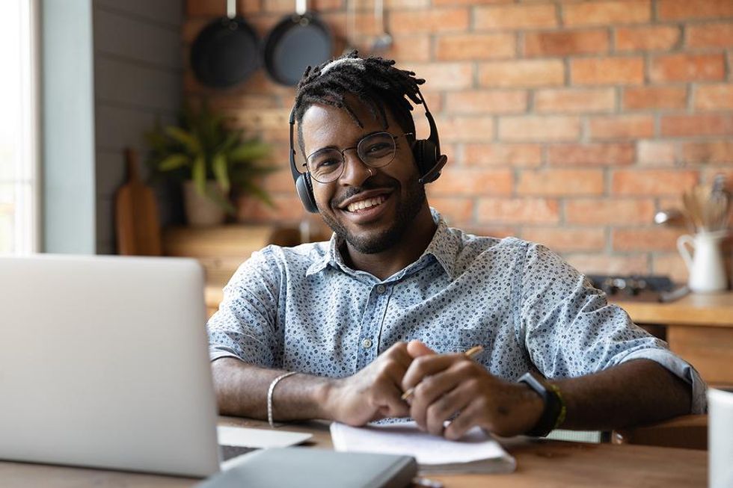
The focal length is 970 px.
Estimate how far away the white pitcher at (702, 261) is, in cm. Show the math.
Endpoints: (702, 230), (702, 293)
True size ≈ 20.1 cm
Size in the image = 293 − 230 = 63 px
Depth = focal length × true size / size in the image = 970 × 20.1 / 63 = 309.5 cm
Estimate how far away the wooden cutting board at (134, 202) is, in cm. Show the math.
Endpoints: (132, 149), (139, 255)
True size ≈ 36.7 cm
Size in the image = √((139 − 132)² + (255 − 149)²) = 106 px
Depth = focal length × true size / size in the image = 970 × 36.7 / 106 = 335.8 cm
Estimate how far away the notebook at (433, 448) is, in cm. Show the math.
Endpoints: (332, 443), (515, 459)
True size ≈ 23.8 cm
Size in the image = √((515 − 332)² + (459 − 443)²) = 184 px
Depth = focal length × true size / size in the image = 970 × 23.8 / 184 = 125.5 cm
